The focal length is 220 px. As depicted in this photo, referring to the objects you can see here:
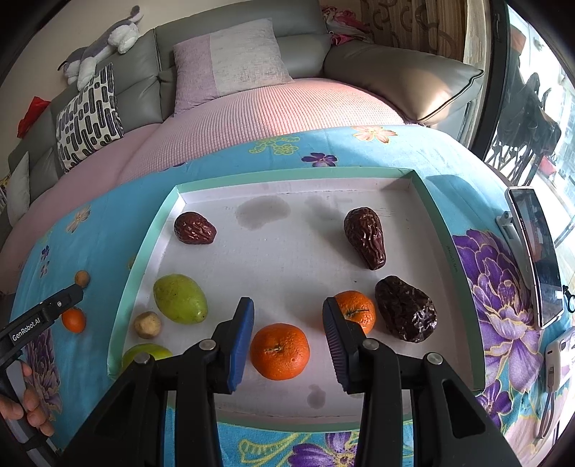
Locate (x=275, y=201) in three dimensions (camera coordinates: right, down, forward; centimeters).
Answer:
(-1.2, -5.1, 24.4)

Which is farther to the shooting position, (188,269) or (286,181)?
(286,181)

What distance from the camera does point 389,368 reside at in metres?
0.06

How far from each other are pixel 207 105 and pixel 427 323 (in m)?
0.71

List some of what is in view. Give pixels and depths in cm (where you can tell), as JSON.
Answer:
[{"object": "cloth", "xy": [99, 335]}, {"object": "tray tangerine", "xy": [280, 352], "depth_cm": 12.1}, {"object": "stand", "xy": [515, 244]}]

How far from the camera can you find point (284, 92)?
475 mm

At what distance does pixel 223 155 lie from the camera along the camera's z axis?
33.0 centimetres

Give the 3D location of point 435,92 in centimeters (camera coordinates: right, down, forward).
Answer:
(34.6, -36.0, 32.7)

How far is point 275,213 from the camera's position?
23.2 cm

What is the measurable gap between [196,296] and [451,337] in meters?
0.21

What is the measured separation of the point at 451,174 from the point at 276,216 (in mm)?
262

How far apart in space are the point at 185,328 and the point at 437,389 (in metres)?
0.18

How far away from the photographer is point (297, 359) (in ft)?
0.40

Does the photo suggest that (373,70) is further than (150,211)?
Yes

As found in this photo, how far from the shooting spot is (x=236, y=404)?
5.06 inches

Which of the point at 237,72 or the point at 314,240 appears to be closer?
the point at 314,240

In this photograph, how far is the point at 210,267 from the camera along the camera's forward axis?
0.20 m

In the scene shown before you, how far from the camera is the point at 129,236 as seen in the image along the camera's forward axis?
25.1 cm
